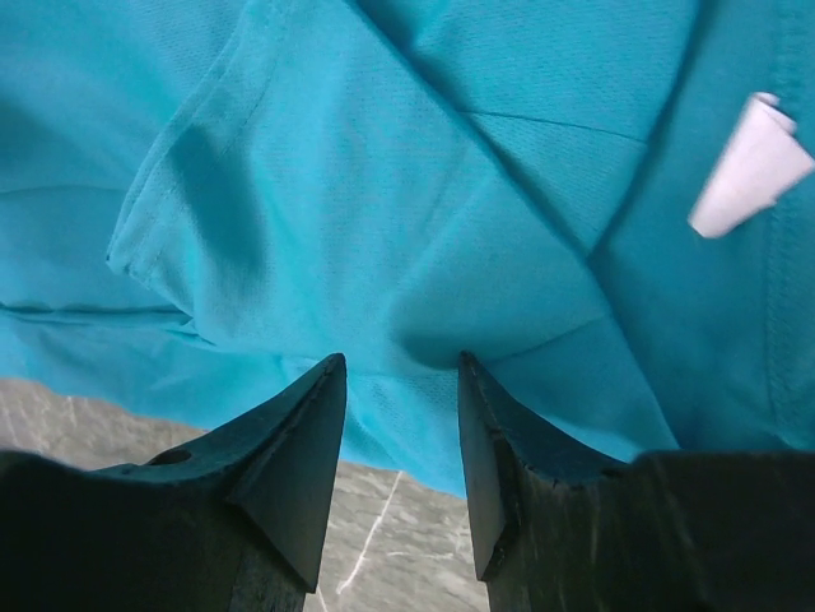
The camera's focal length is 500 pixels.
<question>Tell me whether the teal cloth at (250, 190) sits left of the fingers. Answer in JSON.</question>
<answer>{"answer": true}</answer>
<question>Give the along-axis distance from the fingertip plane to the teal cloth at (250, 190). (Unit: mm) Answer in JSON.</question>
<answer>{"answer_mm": 65}</answer>
